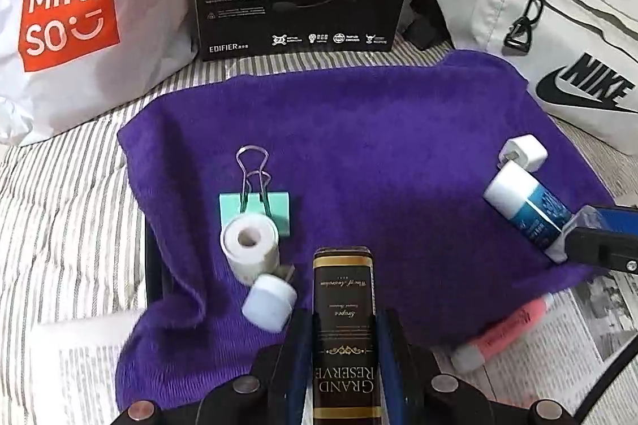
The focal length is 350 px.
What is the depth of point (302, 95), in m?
0.26
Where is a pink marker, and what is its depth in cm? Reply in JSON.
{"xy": [504, 335], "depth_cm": 18.1}
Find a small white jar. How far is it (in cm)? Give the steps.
Position in the image: (270, 302)
Edges: (257, 327), (282, 279)
Span in the image = sqrt((282 - 257)**2 + (327 - 279)**2) = 54 px
True span ~ 2.7 cm
Distance = focal length * true span / span in the image = 350 * 2.7 / 54 = 17.5 cm
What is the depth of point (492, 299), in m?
0.20
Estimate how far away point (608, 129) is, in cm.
31.4
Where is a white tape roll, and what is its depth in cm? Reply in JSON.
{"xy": [251, 246], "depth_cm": 17.4}
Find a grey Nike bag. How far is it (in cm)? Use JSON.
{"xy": [575, 47], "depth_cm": 26.0}
